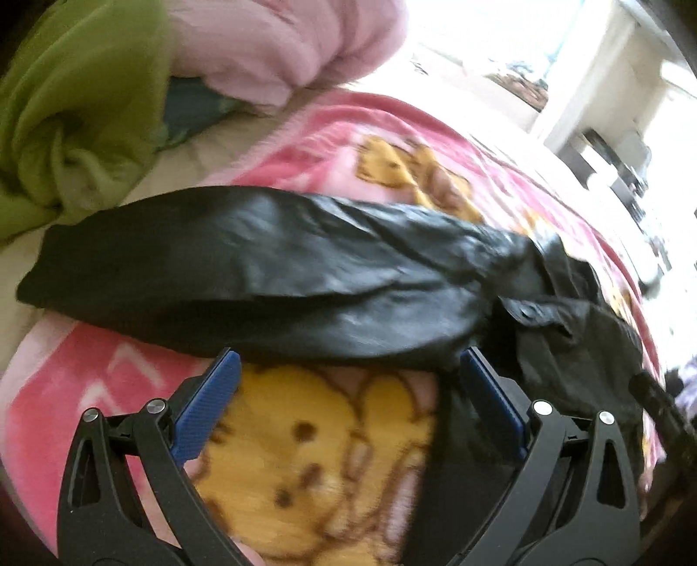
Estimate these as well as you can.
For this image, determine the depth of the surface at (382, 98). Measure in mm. 486 mm
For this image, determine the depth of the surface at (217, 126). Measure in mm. 354 mm
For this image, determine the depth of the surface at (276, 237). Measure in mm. 196 mm
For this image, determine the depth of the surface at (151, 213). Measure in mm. 168 mm
